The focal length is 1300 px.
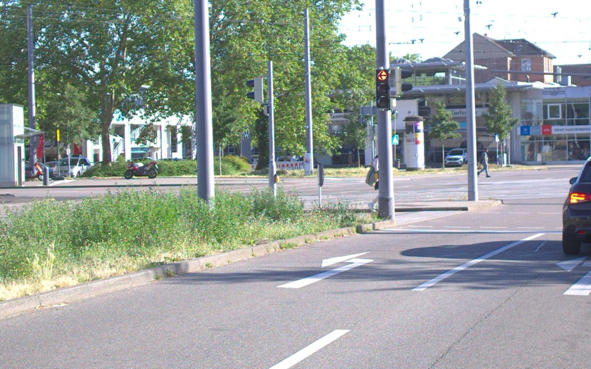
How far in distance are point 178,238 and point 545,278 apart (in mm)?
4960

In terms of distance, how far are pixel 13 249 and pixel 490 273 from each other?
6.37 meters

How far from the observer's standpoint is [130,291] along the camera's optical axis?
528 inches

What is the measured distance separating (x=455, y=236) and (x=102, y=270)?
8517 mm

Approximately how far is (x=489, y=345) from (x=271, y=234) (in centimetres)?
963

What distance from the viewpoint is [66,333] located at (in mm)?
10556

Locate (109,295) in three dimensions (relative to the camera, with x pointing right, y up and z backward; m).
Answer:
(-1.86, -1.10, -12.97)

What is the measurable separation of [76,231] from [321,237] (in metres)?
4.24

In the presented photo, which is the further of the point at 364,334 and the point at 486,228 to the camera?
the point at 486,228

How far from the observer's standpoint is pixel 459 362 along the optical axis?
9237mm

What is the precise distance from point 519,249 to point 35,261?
7940 millimetres

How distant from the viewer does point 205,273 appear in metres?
15.3

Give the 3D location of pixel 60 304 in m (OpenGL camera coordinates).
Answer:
(-2.18, -1.11, -12.04)

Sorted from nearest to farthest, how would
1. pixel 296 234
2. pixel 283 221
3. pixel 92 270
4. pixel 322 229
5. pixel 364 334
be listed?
1. pixel 364 334
2. pixel 92 270
3. pixel 296 234
4. pixel 322 229
5. pixel 283 221

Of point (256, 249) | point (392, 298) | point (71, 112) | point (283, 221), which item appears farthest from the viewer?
point (71, 112)

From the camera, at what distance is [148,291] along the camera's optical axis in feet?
44.4

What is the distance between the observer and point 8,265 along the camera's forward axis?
15909mm

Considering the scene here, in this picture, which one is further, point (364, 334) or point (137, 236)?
point (137, 236)

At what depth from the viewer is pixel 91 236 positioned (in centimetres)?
1859

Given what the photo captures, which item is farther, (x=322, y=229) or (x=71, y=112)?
(x=71, y=112)

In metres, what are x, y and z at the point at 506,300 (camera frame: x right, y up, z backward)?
(2.08, -1.13, -12.79)

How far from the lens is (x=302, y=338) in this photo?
10231 millimetres

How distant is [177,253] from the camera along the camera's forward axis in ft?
55.6
